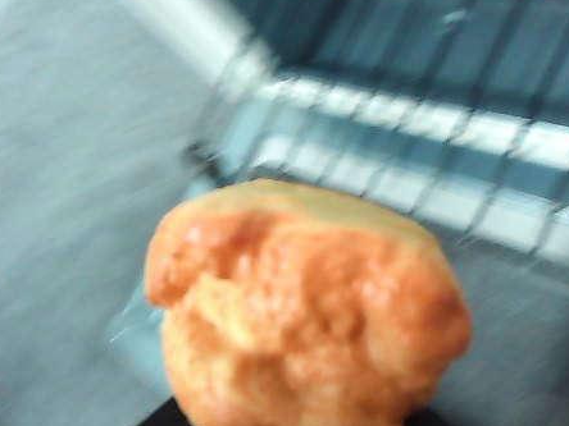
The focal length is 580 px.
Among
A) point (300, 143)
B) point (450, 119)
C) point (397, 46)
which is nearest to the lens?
point (450, 119)

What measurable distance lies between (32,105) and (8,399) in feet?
0.995

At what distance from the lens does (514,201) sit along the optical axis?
28.3cm

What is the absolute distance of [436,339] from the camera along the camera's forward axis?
0.080 metres

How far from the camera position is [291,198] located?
0.099 meters

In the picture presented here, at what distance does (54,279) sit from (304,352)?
1.384ft

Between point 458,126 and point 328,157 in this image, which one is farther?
point 328,157

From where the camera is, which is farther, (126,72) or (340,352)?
(126,72)

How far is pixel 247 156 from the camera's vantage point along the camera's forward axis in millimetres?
397

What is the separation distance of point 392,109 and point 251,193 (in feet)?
0.650

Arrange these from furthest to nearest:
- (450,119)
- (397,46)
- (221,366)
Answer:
(397,46) > (450,119) > (221,366)

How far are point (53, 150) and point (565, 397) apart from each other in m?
0.466

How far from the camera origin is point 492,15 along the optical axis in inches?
12.50

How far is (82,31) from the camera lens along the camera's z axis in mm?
602

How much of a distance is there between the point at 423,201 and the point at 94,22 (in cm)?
43.2

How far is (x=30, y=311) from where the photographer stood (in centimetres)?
45.8

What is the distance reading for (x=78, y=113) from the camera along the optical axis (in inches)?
21.28

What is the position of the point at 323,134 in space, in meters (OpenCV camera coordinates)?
(0.024, -0.049, 0.364)

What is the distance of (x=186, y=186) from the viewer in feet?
1.374

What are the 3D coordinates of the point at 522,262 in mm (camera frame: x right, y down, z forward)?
(111, 23, 269)

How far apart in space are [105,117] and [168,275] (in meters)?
0.457

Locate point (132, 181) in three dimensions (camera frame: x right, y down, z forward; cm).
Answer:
(-11.9, -2.5, 45.6)

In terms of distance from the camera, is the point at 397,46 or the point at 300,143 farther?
the point at 300,143
